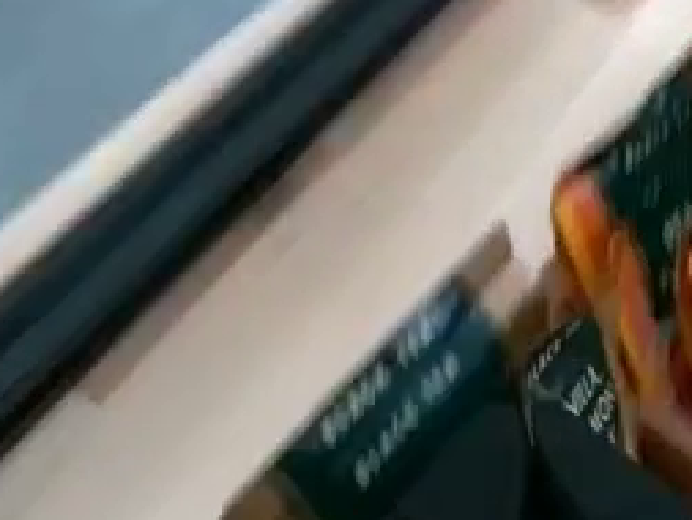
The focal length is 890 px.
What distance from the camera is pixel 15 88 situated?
136.3 centimetres

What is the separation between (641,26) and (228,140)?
15.0 cm

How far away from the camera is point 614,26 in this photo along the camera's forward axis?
0.958 ft

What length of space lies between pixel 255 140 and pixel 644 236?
0.366 feet

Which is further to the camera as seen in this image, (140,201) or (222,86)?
(222,86)

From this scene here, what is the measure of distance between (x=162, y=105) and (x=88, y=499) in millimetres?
107

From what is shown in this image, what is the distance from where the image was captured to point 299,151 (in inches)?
9.89

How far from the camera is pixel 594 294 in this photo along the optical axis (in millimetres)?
150

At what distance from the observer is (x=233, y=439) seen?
201 mm

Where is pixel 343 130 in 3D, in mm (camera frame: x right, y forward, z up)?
(0, 258, 37)

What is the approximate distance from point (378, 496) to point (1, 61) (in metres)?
1.411

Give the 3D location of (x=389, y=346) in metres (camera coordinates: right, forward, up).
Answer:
(0.007, 0.139, -0.014)

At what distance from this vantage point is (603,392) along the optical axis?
13.1 cm

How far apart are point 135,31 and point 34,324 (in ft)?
4.339

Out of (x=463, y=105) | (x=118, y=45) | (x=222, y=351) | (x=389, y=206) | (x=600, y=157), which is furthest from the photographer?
(x=118, y=45)

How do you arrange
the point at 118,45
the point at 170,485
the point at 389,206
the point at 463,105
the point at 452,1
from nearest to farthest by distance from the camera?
the point at 170,485
the point at 389,206
the point at 463,105
the point at 452,1
the point at 118,45

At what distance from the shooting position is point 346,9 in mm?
266

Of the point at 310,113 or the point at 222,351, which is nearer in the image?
the point at 222,351

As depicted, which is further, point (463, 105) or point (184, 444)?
point (463, 105)

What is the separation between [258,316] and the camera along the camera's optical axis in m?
0.221

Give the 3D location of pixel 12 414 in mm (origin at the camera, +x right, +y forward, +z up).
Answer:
(-71, 199, -34)

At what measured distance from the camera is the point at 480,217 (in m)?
0.242

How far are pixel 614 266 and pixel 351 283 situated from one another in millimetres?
87
